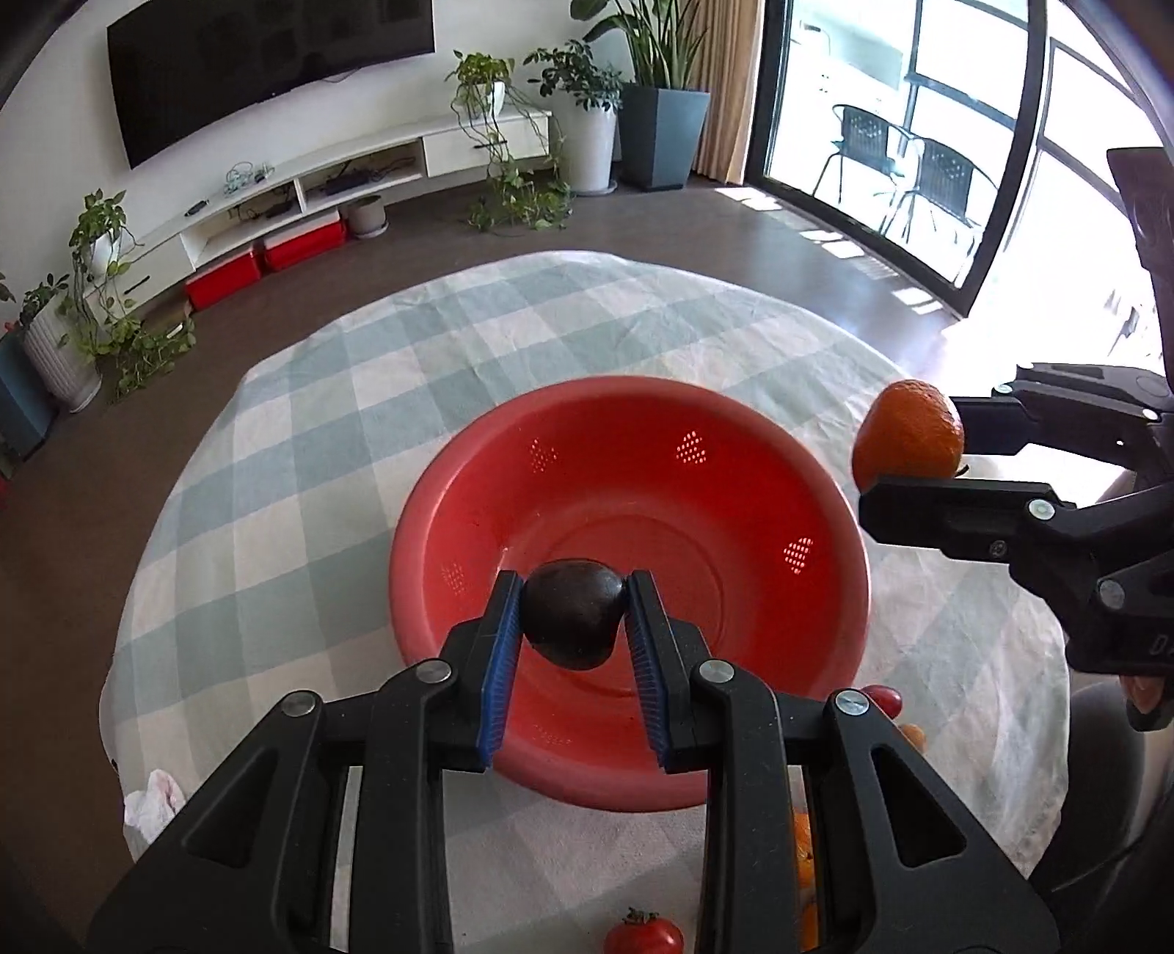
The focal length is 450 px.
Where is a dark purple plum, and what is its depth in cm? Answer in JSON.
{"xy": [573, 624], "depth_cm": 10.5}
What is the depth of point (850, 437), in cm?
29.2
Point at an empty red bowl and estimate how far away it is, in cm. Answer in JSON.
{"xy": [734, 470], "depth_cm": 22.6}
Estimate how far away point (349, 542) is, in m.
0.24
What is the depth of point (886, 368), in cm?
34.7
